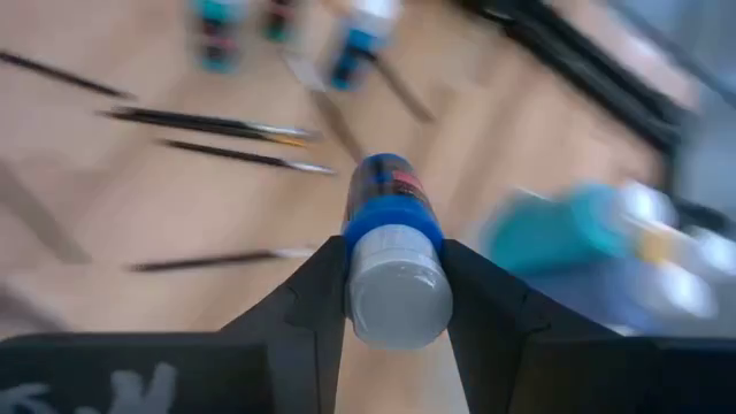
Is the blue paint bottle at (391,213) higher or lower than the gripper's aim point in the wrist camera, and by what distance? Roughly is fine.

up 19 mm

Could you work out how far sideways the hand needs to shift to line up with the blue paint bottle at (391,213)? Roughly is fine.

left 3 mm

